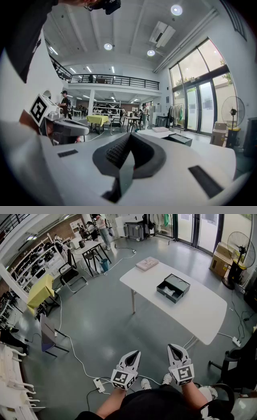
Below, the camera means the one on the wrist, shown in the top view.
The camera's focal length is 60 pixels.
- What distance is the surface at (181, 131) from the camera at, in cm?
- 256.7 centimeters
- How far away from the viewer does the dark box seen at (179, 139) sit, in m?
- 0.471 meters
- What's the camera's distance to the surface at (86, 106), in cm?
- 619.1 centimeters
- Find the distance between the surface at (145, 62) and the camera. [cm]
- 495.7 centimeters
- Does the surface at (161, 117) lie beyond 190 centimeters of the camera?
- yes
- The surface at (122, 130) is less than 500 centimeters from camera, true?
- yes
